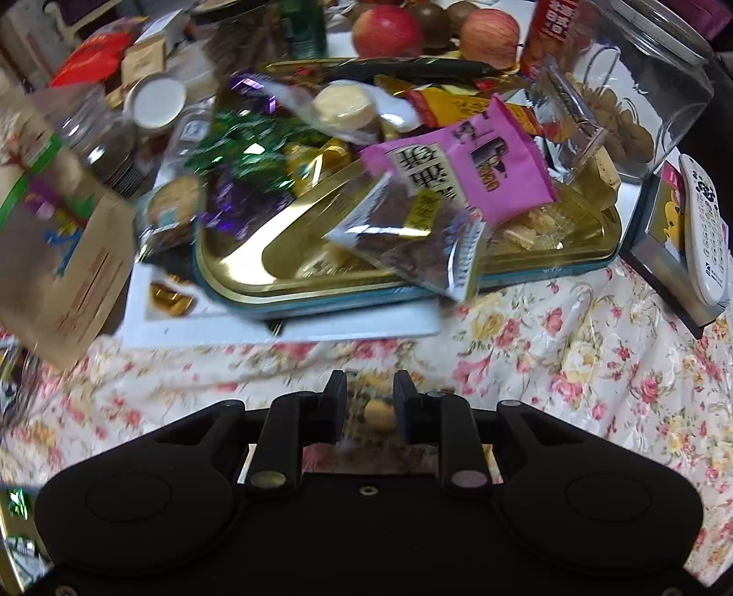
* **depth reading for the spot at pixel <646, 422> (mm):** 189
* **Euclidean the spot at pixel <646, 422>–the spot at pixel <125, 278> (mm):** 430
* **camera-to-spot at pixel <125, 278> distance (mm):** 222
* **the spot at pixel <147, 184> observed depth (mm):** 251
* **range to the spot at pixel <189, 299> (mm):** 220
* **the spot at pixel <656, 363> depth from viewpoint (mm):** 203
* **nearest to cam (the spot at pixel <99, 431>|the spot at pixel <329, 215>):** spot at pixel <329, 215>
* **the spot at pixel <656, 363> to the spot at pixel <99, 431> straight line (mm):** 452
